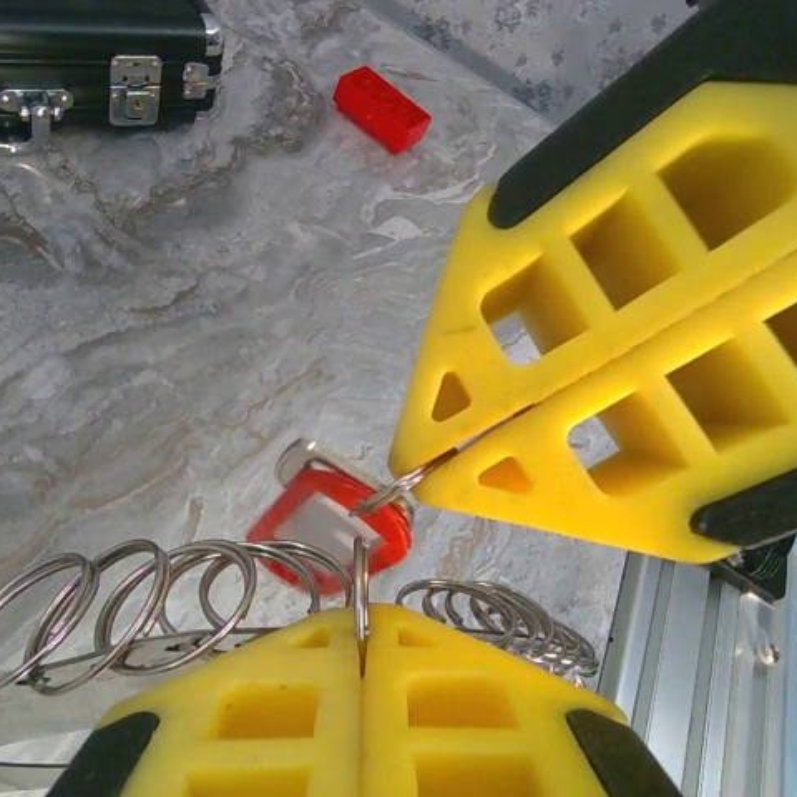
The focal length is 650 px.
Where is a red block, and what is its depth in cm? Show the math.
Position in the image: (364, 95)
Endpoints: (340, 78), (419, 140)
Apparent size = √((419 − 340)² + (140 − 78)²) = 100 px
Actual size ≈ 6.9 cm
Depth = focal length × actual size ÷ apparent size = 650 × 6.9 ÷ 100 = 44.9 cm
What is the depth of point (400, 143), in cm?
45.2
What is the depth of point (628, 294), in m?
0.08
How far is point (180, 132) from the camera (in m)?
0.40
